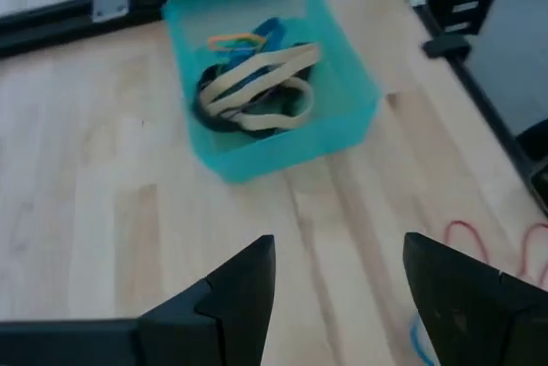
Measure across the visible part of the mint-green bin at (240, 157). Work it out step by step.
Physical size ≈ 18.4 cm
Opposite edges: (184, 96), (358, 58)
Size in pixels = √((358 − 184)² + (96 − 58)²) = 178 px
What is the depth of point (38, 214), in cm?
35.6
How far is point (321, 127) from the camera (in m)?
0.31
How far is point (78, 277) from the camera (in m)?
0.32
